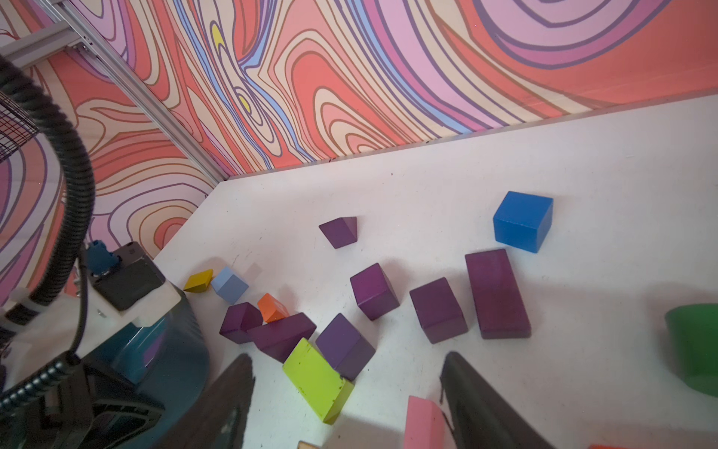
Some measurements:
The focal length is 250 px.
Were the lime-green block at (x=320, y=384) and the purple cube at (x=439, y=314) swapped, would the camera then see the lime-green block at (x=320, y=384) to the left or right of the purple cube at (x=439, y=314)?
Right

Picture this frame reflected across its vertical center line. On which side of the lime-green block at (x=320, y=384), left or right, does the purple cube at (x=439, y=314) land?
Left

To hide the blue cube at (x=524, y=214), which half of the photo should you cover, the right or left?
Right

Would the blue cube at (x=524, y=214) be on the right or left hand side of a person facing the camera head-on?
Left

